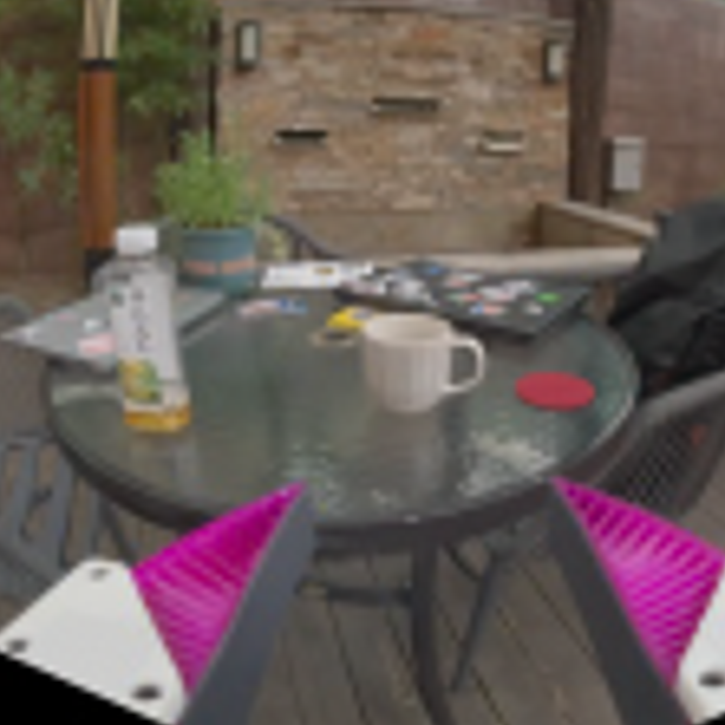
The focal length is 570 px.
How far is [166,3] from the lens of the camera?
2.376 m

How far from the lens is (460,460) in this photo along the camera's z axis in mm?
482

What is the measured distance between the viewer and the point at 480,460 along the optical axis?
47.8 centimetres

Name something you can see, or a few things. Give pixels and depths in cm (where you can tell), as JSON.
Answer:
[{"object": "white mug", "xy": [421, 369], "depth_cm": 53.7}, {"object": "black bag", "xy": [702, 303], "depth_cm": 76.1}, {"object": "round glass patio table", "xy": [323, 421]}, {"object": "clear bottle", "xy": [146, 329]}, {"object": "stone wall", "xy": [388, 94], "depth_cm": 346.9}, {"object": "small potted plant", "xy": [212, 199], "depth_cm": 87.4}]

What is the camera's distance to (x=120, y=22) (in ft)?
7.814

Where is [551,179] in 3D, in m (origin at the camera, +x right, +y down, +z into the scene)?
(1.408, -1.348, 3.940)

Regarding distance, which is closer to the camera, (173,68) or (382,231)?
(173,68)

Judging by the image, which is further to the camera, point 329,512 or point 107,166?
point 107,166

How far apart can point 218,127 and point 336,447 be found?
334.6cm

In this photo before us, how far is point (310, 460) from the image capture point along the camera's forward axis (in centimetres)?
48.2

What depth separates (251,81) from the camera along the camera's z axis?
3257 millimetres

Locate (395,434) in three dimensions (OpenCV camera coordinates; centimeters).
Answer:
(2.9, 6.6, 52.1)

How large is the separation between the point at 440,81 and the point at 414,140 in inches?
17.78

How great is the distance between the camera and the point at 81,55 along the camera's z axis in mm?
2150

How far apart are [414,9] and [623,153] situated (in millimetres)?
2004

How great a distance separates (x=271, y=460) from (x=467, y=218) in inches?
145.84

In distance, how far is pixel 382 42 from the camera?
3.323 m

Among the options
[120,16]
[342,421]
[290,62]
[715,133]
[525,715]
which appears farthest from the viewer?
[715,133]
